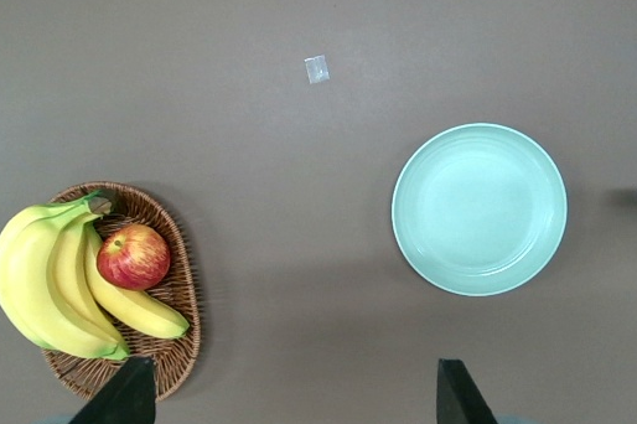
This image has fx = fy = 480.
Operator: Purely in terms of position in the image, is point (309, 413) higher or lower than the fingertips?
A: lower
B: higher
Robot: A
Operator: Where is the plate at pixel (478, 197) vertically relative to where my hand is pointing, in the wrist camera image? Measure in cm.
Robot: up: 1.5 centimetres
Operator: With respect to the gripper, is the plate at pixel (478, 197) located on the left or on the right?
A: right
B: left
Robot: A
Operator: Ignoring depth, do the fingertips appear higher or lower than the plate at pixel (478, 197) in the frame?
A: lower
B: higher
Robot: A
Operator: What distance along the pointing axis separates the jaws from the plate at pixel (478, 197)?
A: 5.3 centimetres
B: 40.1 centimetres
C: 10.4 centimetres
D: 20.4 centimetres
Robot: B
